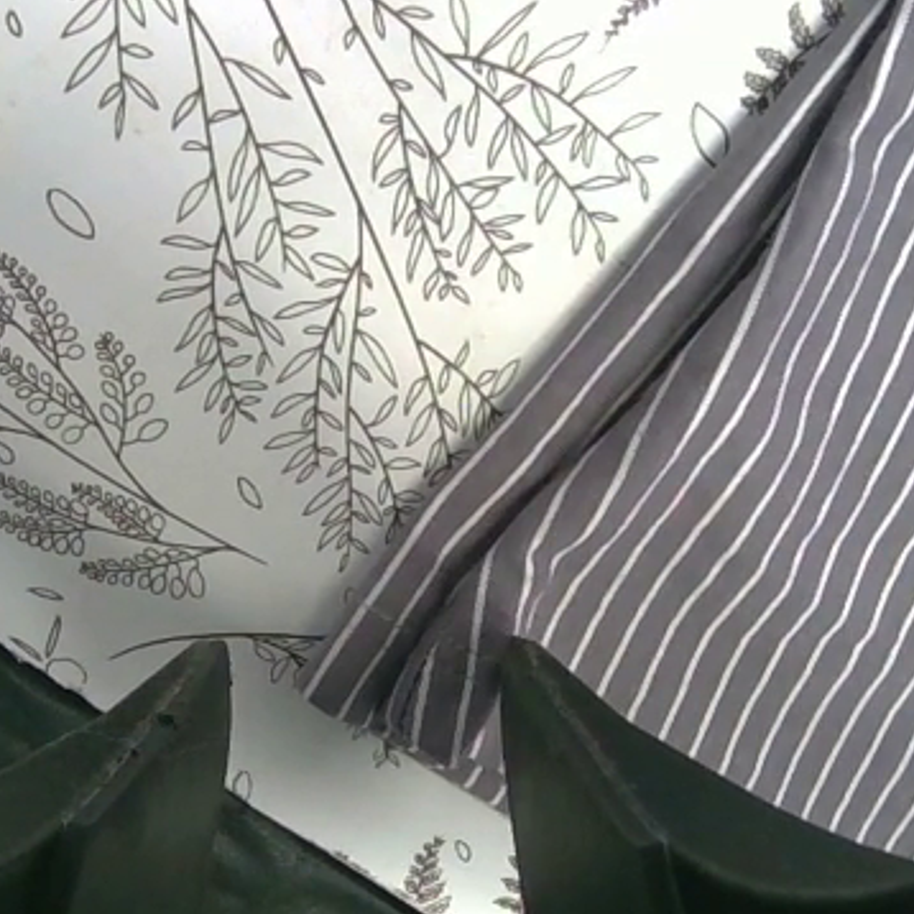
Operator: Robot, how far are your fingertips from the striped fabric @ <836, 499>?
Robot: About 3.3 in straight-line.
